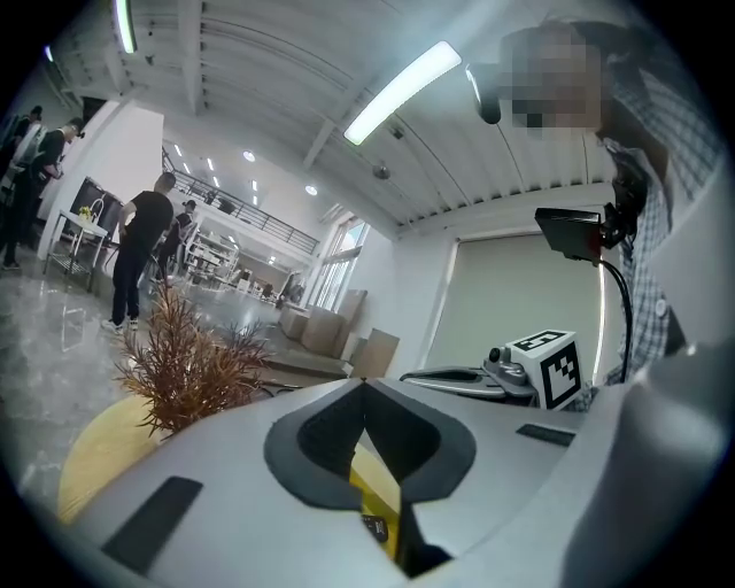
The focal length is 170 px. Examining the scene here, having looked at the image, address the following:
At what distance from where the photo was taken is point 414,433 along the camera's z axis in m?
0.07

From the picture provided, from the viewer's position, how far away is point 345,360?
2829 mm

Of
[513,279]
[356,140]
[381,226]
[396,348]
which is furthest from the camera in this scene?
[381,226]

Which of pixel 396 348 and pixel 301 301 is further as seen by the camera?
pixel 301 301

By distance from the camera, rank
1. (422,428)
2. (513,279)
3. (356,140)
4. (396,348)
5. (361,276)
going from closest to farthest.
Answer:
(422,428) < (356,140) < (513,279) < (396,348) < (361,276)

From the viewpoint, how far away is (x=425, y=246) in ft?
8.23

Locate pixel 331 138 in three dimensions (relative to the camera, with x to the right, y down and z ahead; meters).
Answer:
(-0.398, -1.827, 1.613)

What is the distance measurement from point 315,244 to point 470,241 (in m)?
3.60

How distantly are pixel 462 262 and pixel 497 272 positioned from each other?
1.634 feet

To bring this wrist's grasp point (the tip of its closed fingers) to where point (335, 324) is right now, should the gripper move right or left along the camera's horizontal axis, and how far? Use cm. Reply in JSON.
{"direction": "left", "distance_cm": 50.8}

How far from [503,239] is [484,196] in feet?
1.94

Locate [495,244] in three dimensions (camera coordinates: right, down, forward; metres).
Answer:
(1.676, -0.651, 1.896)

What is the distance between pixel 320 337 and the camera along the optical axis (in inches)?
108.04

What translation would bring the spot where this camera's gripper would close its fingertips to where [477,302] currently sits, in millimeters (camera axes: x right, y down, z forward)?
(1329, 45, 1767)

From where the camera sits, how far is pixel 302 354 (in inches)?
93.04

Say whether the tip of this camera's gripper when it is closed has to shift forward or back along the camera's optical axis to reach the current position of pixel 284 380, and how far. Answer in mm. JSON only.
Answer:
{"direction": "forward", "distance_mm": 1602}

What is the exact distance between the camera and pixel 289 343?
257.4 centimetres

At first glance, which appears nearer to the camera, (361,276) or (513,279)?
(513,279)

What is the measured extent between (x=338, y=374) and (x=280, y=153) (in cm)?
322.7

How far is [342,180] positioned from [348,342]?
2.57 m

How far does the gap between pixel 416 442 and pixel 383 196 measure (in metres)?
2.79

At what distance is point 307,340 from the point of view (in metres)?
2.72

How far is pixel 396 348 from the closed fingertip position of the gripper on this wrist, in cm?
233.1

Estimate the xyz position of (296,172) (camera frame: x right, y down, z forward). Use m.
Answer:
(-0.945, -1.683, 2.028)

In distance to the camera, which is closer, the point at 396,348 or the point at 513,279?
the point at 513,279

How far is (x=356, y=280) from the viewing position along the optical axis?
11.787ft

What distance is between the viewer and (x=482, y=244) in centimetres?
202.2
